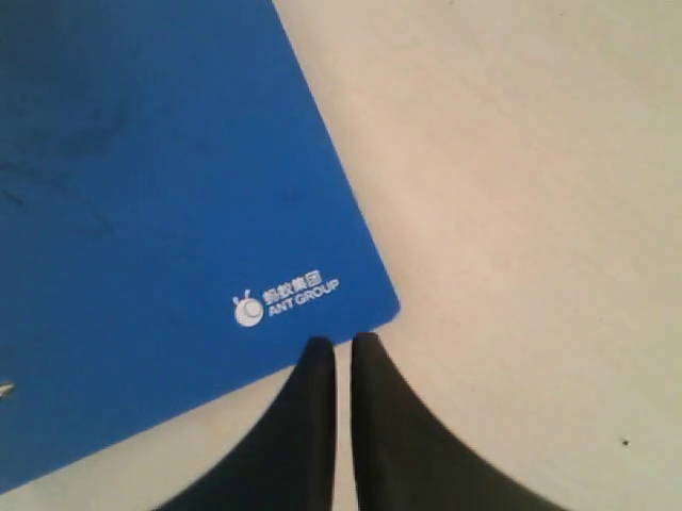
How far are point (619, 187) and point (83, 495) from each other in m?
0.220

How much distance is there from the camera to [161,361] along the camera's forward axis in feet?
0.596

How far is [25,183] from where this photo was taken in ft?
0.626

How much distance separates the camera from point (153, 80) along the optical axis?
198mm

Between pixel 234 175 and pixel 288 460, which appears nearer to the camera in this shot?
pixel 288 460

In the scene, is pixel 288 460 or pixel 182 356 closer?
pixel 288 460

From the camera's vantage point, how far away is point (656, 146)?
7.29 inches

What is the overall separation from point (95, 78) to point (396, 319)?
0.143m

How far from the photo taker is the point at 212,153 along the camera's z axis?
0.632 feet

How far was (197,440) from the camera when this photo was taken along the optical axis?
0.189 m

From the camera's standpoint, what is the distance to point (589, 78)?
0.190m

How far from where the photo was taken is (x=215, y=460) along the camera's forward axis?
18.8cm

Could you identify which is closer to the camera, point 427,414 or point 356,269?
point 427,414

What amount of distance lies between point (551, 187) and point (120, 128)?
0.158m

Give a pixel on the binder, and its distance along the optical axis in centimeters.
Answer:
(159,191), 19.1 centimeters

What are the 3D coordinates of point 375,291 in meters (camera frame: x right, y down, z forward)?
(0.013, 0.020, 0.185)

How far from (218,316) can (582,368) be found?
0.126 m

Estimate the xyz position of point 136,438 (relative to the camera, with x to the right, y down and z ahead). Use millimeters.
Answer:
(-73, 74, 191)
